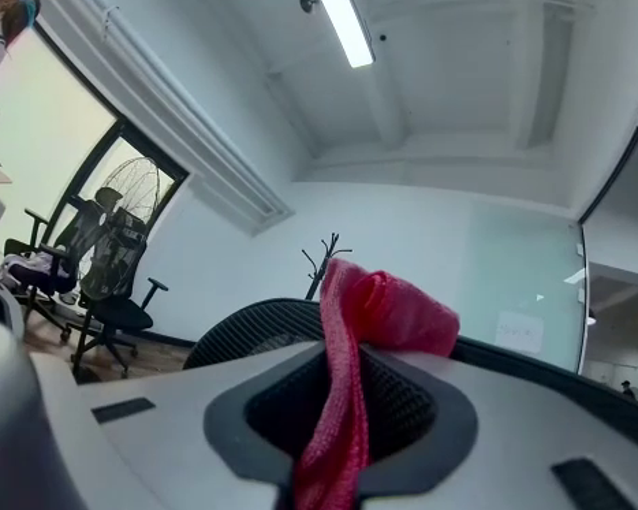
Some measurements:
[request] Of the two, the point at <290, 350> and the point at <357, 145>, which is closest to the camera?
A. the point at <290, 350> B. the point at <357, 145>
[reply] A. the point at <290, 350>
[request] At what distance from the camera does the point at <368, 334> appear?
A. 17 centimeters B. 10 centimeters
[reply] B. 10 centimeters
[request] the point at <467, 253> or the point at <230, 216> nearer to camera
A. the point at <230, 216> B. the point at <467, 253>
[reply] B. the point at <467, 253>
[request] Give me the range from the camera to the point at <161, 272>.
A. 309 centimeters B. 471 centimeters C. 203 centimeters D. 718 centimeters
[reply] C. 203 centimeters
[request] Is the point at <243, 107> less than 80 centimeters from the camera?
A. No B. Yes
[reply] A. No
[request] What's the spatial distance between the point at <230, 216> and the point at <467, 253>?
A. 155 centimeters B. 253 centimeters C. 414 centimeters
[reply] B. 253 centimeters
